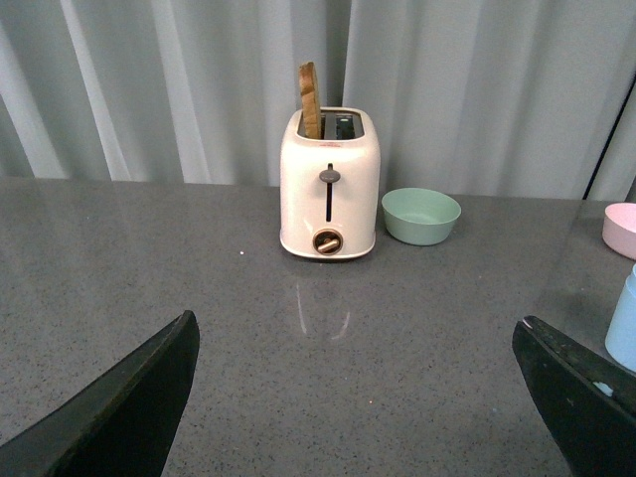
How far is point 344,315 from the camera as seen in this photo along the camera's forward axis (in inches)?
18.38

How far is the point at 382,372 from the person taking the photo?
0.40 meters

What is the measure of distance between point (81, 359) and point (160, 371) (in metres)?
0.40

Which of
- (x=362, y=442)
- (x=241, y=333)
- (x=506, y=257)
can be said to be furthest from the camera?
(x=506, y=257)

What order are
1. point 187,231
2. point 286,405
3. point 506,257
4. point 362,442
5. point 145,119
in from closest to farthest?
point 362,442 < point 286,405 < point 506,257 < point 187,231 < point 145,119

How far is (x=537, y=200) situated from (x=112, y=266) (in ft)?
2.44

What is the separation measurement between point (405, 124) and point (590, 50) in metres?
0.30

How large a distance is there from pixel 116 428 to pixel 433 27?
26.99 inches

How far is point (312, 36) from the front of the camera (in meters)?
0.61

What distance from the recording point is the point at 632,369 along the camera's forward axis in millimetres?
401

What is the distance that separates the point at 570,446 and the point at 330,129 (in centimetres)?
53.2

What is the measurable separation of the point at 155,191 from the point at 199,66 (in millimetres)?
252

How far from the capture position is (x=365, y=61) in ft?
2.07

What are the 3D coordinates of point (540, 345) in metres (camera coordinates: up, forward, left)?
(-0.023, 0.089, -0.050)

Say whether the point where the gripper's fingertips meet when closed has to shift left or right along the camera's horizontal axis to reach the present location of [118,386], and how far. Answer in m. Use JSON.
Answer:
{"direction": "left", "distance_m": 0.045}

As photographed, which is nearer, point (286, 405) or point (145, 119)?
point (286, 405)

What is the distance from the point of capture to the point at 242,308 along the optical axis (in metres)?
0.47

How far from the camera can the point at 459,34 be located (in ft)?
1.98

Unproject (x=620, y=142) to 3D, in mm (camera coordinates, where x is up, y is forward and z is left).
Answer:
(180, 697, -537)

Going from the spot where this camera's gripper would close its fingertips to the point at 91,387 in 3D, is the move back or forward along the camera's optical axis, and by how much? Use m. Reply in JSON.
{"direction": "back", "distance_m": 0.030}

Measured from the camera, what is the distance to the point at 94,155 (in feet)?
2.55

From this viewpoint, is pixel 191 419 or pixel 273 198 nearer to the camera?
pixel 191 419

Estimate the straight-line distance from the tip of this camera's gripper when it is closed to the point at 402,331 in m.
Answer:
0.36

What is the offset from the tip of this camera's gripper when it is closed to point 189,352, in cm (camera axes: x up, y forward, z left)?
(-0.5, -0.7, 4.0)

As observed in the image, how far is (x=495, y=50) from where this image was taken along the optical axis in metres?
0.63

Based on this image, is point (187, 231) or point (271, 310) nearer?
point (271, 310)

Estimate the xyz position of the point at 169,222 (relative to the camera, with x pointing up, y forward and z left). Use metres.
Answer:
(0.037, 0.657, 0.246)
